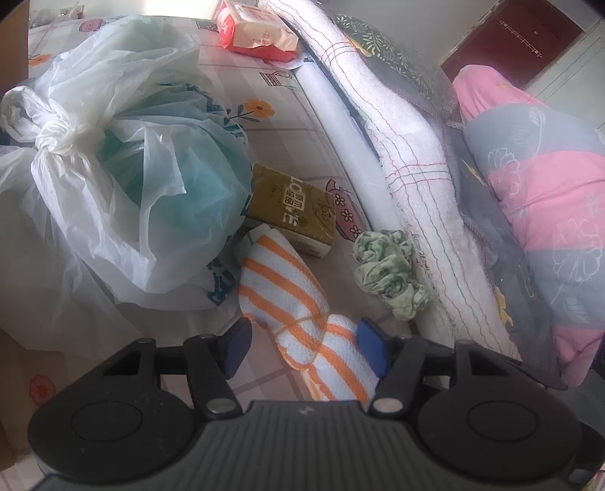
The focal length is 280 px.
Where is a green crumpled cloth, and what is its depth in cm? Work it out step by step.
Position in the image: (385, 272)
Endpoints: (373, 231), (404, 321)
Size in pixels = sqrt((404 - 373)^2 + (321 - 231)^2) = 95 px
Actual size: about 7.9 cm
Depth = focal length * actual size / size in pixels = 280 * 7.9 / 95 = 23.3 cm
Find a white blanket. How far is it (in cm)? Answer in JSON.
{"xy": [408, 170], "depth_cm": 28.8}
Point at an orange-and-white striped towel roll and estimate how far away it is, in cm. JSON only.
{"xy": [298, 302], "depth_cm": 16.6}
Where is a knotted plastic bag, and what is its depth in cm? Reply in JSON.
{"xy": [125, 181], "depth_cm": 10.4}
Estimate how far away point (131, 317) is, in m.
0.119
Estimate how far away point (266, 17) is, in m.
0.337
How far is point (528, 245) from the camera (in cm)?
40.8
